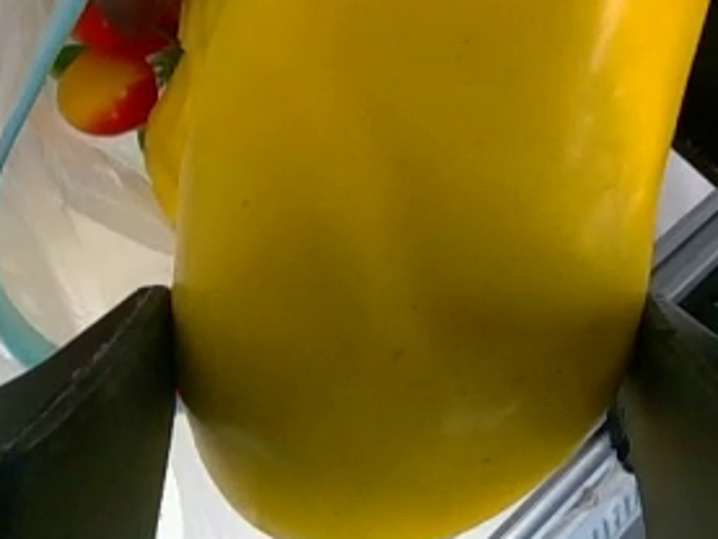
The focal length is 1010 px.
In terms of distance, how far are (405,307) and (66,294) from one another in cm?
14.7

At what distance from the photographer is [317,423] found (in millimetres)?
121

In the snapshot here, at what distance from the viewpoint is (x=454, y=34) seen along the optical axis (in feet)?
0.348

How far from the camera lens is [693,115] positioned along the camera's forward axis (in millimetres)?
168

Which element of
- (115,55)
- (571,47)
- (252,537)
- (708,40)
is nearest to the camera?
(571,47)

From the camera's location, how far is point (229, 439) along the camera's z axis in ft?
0.423

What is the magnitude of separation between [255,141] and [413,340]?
29 mm

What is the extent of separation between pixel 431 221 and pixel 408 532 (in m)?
0.040

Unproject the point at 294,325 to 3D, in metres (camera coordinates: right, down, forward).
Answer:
(-0.007, 0.006, 0.119)

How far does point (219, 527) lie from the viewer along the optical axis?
1.341ft

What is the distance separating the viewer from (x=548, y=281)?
11.4 centimetres

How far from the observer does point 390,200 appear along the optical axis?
0.112 metres

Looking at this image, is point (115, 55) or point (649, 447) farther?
point (115, 55)

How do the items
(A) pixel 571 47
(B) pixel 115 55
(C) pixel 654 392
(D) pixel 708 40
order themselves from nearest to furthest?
(A) pixel 571 47
(C) pixel 654 392
(D) pixel 708 40
(B) pixel 115 55

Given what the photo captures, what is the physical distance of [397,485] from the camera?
122mm

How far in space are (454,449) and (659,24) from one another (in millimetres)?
54

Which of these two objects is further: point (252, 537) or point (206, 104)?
point (252, 537)

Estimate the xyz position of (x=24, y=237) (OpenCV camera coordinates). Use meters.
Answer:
(-0.076, -0.008, 0.236)

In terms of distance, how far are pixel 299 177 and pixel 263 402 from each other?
0.092 ft

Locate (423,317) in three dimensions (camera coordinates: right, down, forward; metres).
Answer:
(0.007, 0.005, 0.115)

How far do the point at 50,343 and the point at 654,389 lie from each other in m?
0.169

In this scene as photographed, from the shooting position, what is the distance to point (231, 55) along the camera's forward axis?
118mm
